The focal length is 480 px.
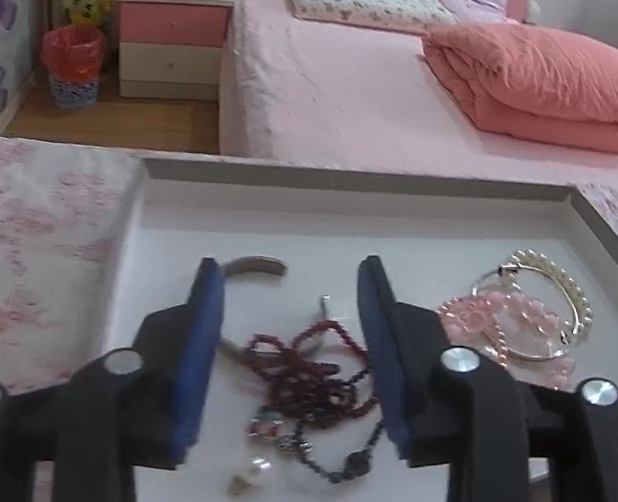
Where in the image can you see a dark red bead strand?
(313, 375)

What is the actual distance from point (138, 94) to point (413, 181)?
179.4cm

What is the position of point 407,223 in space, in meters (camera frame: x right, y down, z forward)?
(0.066, -0.017, 0.314)

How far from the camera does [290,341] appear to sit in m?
0.234

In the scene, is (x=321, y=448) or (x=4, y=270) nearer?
(x=321, y=448)

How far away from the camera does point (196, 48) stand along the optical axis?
1717 millimetres

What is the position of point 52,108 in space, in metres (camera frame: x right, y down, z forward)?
(-1.034, -0.534, 1.653)

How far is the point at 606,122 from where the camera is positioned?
1.134 metres

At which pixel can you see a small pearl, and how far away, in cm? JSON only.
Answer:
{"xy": [257, 466], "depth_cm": 17.6}

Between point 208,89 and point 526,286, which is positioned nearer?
point 526,286

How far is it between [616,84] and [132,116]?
170.1cm

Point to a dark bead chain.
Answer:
[358, 464]

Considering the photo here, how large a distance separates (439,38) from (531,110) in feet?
1.478

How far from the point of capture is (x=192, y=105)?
6.073 feet

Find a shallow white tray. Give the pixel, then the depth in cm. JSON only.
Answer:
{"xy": [371, 209], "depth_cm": 31.1}

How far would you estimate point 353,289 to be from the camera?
0.877ft

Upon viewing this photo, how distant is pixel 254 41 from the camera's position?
1.352m

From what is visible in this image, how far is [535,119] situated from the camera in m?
1.115

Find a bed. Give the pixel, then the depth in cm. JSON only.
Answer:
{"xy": [371, 84], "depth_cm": 124.5}

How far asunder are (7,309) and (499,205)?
1.061ft

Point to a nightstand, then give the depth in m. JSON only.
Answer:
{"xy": [174, 38], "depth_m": 1.671}

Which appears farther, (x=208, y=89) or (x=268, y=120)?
(x=208, y=89)

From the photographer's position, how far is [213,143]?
5.521ft
